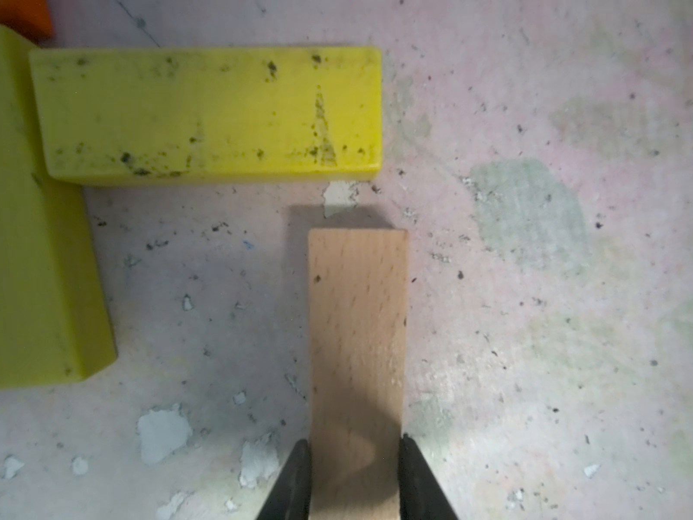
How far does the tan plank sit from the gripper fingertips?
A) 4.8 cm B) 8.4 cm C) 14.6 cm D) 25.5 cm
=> A)
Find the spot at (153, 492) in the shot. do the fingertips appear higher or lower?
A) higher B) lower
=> A)
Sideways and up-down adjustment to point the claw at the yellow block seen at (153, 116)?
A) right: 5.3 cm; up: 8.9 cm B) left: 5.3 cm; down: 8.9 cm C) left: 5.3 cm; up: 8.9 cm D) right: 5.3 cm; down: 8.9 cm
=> C)
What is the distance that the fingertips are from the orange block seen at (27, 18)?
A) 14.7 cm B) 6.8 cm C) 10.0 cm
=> A)
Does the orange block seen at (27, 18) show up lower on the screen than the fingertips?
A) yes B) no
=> B)
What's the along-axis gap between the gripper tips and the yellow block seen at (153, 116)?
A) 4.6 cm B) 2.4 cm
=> B)
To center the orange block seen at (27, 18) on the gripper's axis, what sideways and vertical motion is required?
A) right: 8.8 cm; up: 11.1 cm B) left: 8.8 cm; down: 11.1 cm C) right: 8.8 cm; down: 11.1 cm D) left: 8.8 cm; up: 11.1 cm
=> D)
